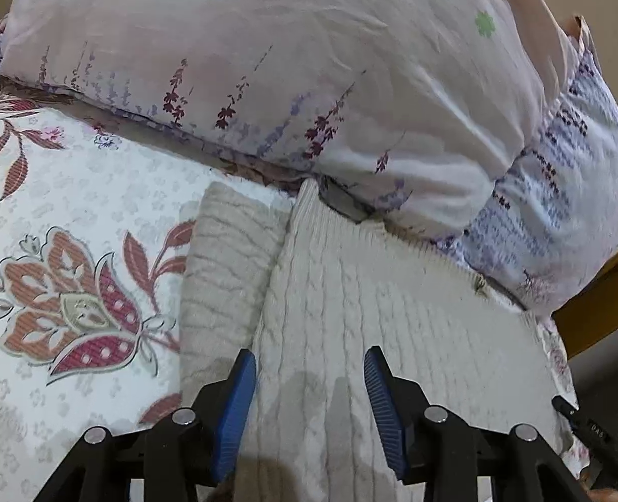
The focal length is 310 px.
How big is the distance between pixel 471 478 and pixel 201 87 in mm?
218

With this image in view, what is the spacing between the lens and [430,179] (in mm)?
244

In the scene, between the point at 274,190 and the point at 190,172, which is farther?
the point at 274,190

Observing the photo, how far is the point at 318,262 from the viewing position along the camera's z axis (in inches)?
7.42

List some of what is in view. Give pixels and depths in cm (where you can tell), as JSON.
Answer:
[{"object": "bed", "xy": [10, 212]}, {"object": "ribbed sleeve", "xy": [227, 263], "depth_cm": 14.9}]

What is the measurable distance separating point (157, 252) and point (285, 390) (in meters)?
0.10

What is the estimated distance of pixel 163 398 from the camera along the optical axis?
0.356ft

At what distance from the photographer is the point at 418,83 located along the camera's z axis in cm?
17.9

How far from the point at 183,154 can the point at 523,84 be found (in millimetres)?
296

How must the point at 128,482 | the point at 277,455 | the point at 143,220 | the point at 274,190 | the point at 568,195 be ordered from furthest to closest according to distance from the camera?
the point at 568,195
the point at 274,190
the point at 143,220
the point at 277,455
the point at 128,482

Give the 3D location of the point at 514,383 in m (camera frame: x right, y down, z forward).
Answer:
(0.216, 0.133, 0.251)

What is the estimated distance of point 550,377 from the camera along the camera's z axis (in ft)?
1.09

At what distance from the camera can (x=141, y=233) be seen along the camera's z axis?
0.15 meters

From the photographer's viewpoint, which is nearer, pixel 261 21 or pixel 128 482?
pixel 128 482

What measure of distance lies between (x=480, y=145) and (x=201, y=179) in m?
0.23

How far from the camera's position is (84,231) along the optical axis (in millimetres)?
130

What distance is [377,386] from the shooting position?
9.8 centimetres

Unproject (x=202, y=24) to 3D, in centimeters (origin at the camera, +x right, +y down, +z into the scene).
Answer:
(-6.0, -13.1, 13.6)
